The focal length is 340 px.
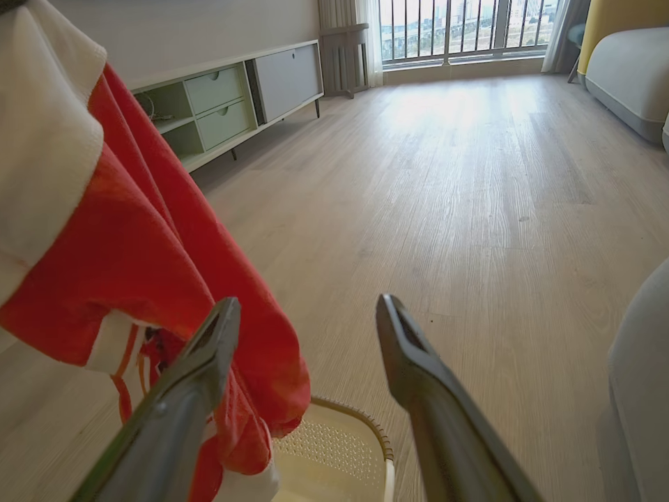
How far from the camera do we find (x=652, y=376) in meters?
0.400

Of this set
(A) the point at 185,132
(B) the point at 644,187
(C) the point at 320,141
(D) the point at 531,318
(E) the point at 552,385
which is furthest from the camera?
(C) the point at 320,141

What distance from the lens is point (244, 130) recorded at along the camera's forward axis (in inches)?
69.45

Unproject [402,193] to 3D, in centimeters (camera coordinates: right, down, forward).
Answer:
(25.5, -21.9, 133.3)

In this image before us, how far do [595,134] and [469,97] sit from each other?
1135 mm

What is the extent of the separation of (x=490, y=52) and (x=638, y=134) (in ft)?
7.094

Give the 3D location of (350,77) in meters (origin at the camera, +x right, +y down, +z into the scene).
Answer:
(0.148, -1.606, 3.174)

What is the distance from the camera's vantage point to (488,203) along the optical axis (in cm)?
118.1

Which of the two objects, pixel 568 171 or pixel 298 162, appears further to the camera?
pixel 298 162

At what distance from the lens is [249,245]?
113.8 cm

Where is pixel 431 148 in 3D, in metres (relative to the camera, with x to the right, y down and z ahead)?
(0.468, -0.503, 1.720)

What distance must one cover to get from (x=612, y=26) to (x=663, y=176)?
149.7 cm

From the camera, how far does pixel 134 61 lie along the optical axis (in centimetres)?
148.1

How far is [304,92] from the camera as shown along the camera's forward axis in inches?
90.17

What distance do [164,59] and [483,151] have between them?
160.4 cm

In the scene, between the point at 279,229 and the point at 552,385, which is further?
the point at 279,229

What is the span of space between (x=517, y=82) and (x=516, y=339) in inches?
107.73

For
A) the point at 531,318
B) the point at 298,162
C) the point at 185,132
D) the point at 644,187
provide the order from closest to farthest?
the point at 531,318
the point at 644,187
the point at 185,132
the point at 298,162

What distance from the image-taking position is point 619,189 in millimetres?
1155

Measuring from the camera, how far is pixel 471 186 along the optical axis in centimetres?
130.9

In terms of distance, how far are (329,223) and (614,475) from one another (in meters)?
0.915

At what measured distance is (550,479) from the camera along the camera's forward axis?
493 millimetres

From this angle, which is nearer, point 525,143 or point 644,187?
point 644,187
